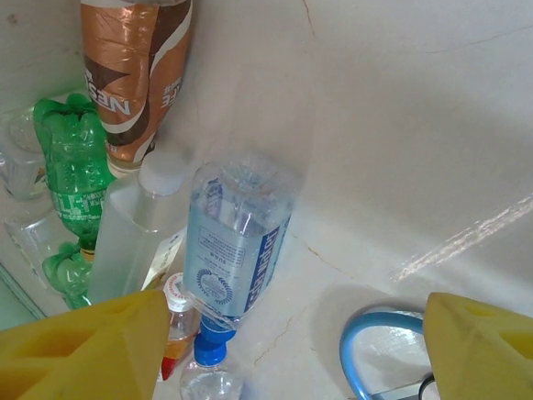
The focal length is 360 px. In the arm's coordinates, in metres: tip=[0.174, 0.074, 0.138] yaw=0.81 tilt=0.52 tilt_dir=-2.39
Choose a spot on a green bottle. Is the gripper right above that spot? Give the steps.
Green bottle: pixel (73, 166)
Going straight down, the gripper lands at: (414, 155)
Gap right in the picture ≈ -0.251 m
Gap up in the picture ≈ -0.042 m
Picture right, in the arm's axes = (cos(yaw), sin(yaw)) = (cos(0.81), sin(0.81)) = (0.689, 0.724)
Picture up, in the arm's axes = (-sin(yaw), cos(yaw)) = (-0.724, 0.689)
Move = gap right × picture right + gap up × picture up = -0.251 × (0.689, 0.724) + (-0.042) × (-0.724, 0.689) = (-0.143, -0.211) m
New position = tip + move = (0.174, 0.074) + (-0.143, -0.211) = (0.031, -0.137) m
Distance to move = √((-0.143)² + (-0.211)²) = 0.255 m
Lined up (within 0.02 m)? 0.255 ≥ 0.02, so no
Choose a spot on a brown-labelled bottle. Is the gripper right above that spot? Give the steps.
Brown-labelled bottle: pixel (133, 61)
Going straight down, the gripper lands at: (414, 155)
Gap right in the picture ≈ -0.146 m
Gap up in the picture ≈ 0.046 m
Picture right, in the arm's axes = (cos(yaw), sin(yaw)) = (cos(0.81), sin(0.81)) = (0.689, 0.724)
Picture up, in the arm's axes = (-sin(yaw), cos(yaw)) = (-0.724, 0.689)
Move = gap right × picture right + gap up × picture up = -0.146 × (0.689, 0.724) + 0.046 × (-0.724, 0.689) = (-0.134, -0.074) m
New position = tip + move = (0.174, 0.074) + (-0.134, -0.074) = (0.040, 0.000) m
Distance to move = √((-0.134)² + (-0.074)²) = 0.153 m
Lined up (within 0.02 m)? 0.153 ≥ 0.02, so no
